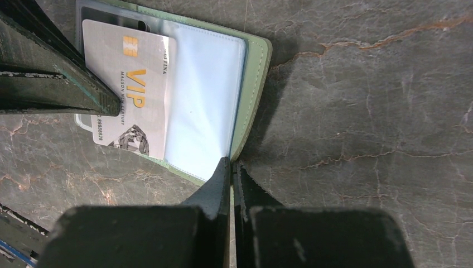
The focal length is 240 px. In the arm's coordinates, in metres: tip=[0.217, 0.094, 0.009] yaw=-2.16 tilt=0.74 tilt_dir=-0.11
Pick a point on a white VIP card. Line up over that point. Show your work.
White VIP card: at (127, 52)
Where the gripper would land: (236, 158)
Offset right in the image ≈ -0.064 m
Offset up in the image ≈ 0.065 m
Image right, in the arm's axes = (cos(yaw), sin(yaw)) = (cos(-2.16), sin(-2.16)) = (-0.556, -0.831)
Image up, in the arm's axes = (-sin(yaw), cos(yaw)) = (0.831, -0.556)
Move = offset right × image right + offset up × image up = -0.064 × (-0.556, -0.831) + 0.065 × (0.831, -0.556) = (0.090, 0.017) m
New position = tip + move = (0.217, 0.094) + (0.090, 0.017) = (0.307, 0.111) m
Length of the move = √(0.090² + 0.017²) = 0.092 m
Lined up before moving (within 0.02 m)? 0.092 ≥ 0.02, so no
